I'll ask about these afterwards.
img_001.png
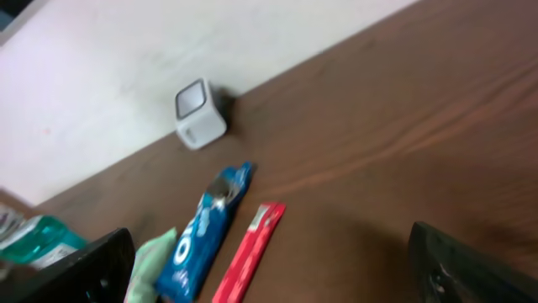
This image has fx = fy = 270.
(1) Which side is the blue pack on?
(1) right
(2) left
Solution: (2) left
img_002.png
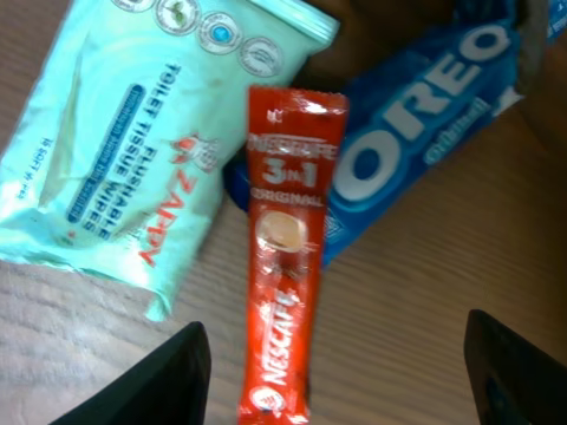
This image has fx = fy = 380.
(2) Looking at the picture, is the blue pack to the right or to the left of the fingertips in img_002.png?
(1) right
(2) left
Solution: (1) right
